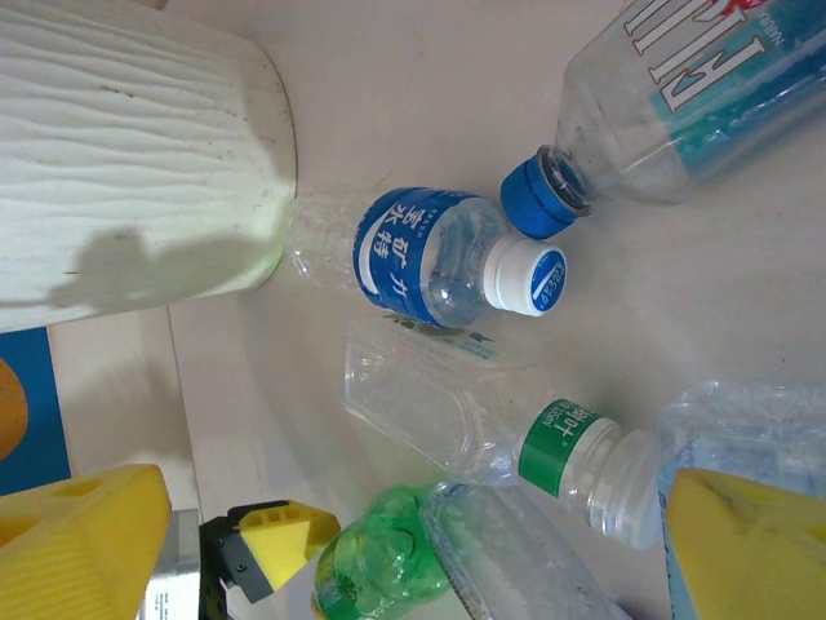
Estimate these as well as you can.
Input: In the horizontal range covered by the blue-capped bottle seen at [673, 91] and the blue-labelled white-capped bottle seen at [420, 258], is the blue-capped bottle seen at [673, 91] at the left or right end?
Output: right
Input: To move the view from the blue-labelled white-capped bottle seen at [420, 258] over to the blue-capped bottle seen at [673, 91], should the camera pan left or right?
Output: right
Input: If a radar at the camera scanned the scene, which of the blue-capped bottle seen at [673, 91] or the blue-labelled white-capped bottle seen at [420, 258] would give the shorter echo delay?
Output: the blue-capped bottle
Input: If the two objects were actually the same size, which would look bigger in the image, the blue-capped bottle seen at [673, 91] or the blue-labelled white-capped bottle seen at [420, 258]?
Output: the blue-capped bottle
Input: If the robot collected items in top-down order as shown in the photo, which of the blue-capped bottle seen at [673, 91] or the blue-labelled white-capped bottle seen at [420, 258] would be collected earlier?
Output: the blue-capped bottle
